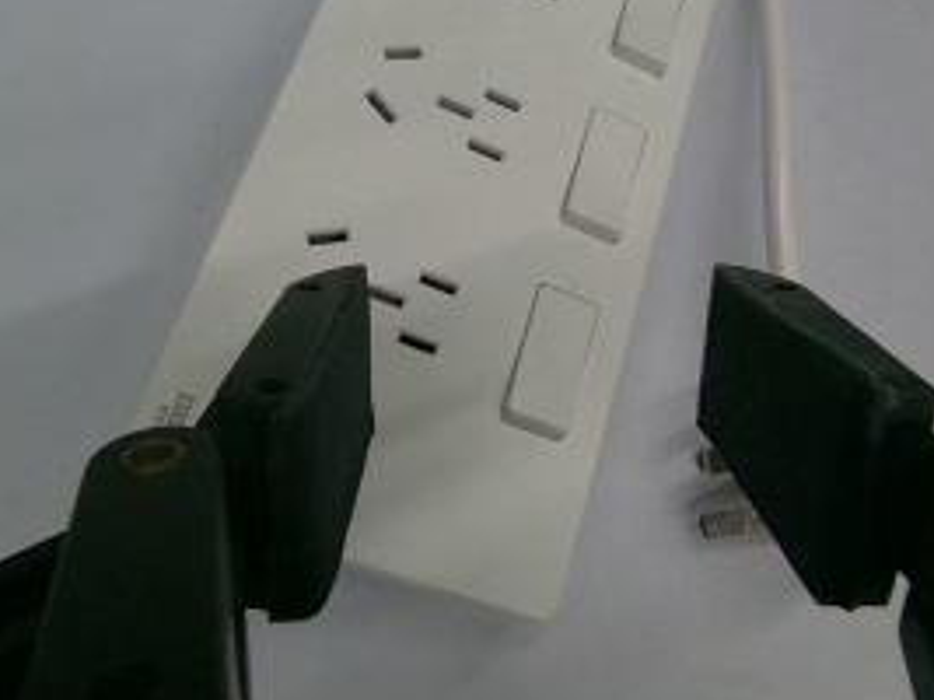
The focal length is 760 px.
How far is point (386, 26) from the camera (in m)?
0.16
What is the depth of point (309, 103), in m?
0.15
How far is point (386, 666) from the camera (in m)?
0.16
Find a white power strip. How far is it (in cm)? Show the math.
Position in the image: (463, 159)
Edge pixels: (254, 156), (646, 261)
Size in pixels = √((646 - 254)² + (261 - 156)²) = 406 px
Physical size ≈ 8.3 cm
Distance = focal length × physical size / size in pixels = 760 × 8.3 / 406 = 15.5 cm
